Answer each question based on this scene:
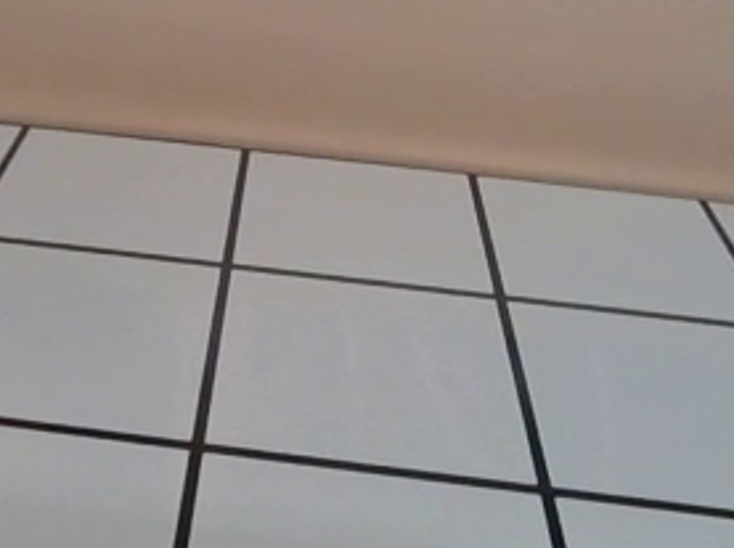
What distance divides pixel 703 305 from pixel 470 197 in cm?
10.2

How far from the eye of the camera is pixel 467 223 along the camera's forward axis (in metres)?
0.439

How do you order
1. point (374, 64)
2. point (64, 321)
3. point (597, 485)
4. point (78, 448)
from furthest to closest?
point (374, 64) → point (64, 321) → point (597, 485) → point (78, 448)

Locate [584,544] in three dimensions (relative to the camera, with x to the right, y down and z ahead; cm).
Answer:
(5.7, 7.2, 29.3)

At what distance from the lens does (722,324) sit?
1.315ft

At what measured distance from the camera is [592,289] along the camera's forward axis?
40.8 cm

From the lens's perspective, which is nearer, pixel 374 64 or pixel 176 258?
pixel 176 258

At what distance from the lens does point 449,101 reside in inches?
19.74

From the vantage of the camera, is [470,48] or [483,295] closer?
[483,295]

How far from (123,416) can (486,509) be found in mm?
107

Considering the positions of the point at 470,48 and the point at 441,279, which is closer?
the point at 441,279

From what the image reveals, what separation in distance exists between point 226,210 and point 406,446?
0.146 metres

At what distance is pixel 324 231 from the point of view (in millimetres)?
416

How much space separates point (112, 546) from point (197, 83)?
281mm

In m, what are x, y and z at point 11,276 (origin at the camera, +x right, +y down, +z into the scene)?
(-0.125, 0.001, 0.357)

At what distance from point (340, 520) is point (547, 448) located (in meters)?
0.074

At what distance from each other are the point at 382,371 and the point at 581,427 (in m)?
0.063

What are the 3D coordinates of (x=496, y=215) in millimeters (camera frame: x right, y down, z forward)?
(52, -24, 447)

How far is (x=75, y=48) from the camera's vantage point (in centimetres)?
47.9

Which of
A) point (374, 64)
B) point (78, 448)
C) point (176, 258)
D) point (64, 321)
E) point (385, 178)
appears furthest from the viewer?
point (374, 64)

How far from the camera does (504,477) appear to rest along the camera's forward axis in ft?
1.018

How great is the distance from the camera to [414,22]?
482mm

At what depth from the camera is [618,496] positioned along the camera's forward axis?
0.312m
